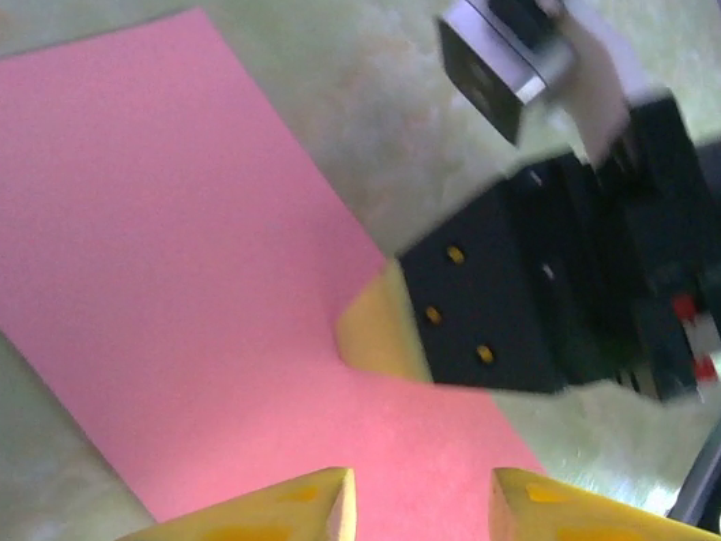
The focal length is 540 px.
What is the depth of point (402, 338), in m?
0.148
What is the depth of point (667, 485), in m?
0.296
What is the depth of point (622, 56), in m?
0.143
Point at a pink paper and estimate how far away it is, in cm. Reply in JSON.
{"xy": [175, 260], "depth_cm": 16.5}
